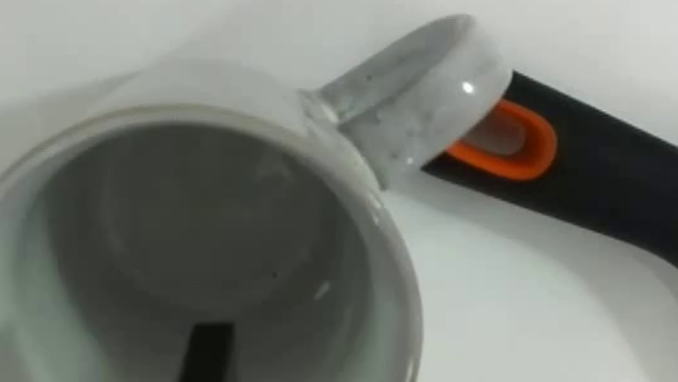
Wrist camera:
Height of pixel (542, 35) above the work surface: 0 centimetres
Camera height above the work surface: 29 centimetres
